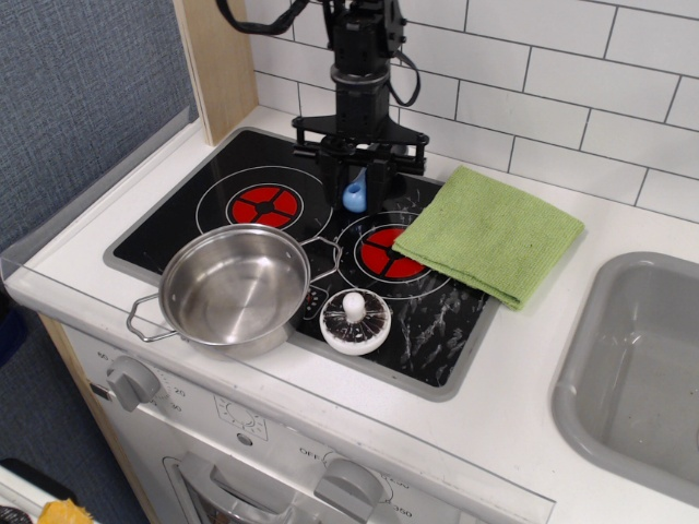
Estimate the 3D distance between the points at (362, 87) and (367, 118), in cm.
2.7
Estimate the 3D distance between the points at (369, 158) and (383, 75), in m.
0.066
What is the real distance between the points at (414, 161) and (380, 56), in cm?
8.0
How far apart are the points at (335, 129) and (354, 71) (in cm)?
5.2
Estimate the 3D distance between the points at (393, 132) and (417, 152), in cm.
2.3
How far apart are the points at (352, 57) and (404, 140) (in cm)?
7.0
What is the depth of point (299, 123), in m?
0.495
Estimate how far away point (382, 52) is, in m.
0.447
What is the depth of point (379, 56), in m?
0.447
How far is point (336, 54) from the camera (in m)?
0.446
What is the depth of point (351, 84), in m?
0.446
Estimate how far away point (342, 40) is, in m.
0.439
